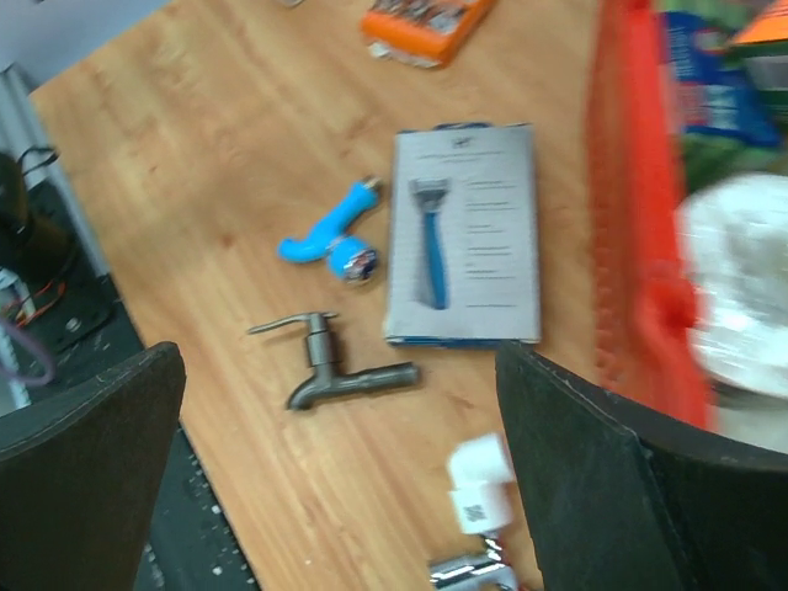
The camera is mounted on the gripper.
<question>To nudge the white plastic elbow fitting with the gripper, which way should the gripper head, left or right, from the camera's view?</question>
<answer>right</answer>
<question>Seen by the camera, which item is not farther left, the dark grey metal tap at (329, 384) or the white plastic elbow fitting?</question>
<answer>the white plastic elbow fitting</answer>
